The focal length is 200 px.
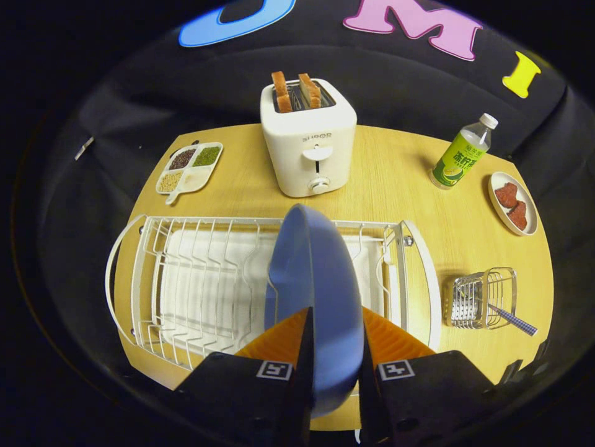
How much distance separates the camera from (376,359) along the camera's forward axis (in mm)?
65

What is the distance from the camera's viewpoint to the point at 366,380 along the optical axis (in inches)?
2.14

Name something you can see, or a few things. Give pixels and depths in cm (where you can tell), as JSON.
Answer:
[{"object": "small wire basket", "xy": [483, 297]}, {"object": "spoon", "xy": [511, 318]}, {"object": "white toaster", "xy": [308, 145], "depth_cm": 22.7}, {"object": "blue plate", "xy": [312, 273]}, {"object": "green-labelled bottle", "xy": [463, 153], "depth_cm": 24.1}, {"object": "white wire dish rack", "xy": [198, 279]}]

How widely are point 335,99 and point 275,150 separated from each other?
12.0cm

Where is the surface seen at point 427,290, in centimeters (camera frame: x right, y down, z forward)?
(19.1, 11.7, 24.5)

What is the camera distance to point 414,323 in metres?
0.224

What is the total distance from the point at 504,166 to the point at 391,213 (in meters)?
0.545

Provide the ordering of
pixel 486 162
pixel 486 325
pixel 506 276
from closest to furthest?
pixel 486 325 < pixel 506 276 < pixel 486 162

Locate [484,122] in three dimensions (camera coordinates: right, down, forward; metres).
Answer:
(0.277, -0.194, 0.174)

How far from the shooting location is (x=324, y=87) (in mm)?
262

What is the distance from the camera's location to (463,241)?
0.905ft

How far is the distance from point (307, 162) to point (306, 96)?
0.406ft

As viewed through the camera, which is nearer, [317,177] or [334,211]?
[317,177]

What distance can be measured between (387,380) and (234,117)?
0.662m

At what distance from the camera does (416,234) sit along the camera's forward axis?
0.186m

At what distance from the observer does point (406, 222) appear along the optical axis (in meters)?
0.209

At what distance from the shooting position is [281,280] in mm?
245

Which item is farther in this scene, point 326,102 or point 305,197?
point 305,197
